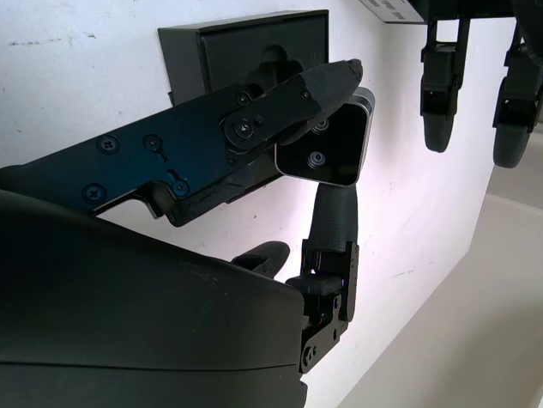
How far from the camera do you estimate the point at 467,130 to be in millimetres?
527

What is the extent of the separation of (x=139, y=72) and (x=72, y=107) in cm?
3.6

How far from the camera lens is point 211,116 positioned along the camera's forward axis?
8.4 cm

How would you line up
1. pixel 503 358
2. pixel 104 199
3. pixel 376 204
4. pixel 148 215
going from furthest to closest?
pixel 503 358, pixel 376 204, pixel 148 215, pixel 104 199

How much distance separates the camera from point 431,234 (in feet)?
1.972

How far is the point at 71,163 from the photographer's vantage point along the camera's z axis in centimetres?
6.9

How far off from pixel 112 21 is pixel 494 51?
0.532 meters

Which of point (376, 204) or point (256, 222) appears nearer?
point (256, 222)

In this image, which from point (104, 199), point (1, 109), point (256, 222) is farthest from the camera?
point (256, 222)

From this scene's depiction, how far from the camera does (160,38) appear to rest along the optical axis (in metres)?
0.168

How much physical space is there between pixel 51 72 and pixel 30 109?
18mm

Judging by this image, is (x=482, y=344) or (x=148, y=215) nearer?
(x=148, y=215)

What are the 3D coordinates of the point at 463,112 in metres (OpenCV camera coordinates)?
(0.284, -0.134, 0.487)

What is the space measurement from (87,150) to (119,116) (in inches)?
4.44

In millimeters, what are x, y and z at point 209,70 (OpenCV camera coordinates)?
(-28, -60, 152)

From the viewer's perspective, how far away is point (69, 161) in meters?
0.069

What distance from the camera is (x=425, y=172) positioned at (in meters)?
0.473

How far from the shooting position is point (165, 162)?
78mm

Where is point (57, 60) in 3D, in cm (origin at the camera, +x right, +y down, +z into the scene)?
(-9.2, -6.1, 14.6)

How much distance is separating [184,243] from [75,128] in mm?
99

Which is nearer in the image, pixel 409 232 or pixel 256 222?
pixel 256 222

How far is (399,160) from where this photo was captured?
1.316ft

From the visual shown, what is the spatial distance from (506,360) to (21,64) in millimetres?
1128
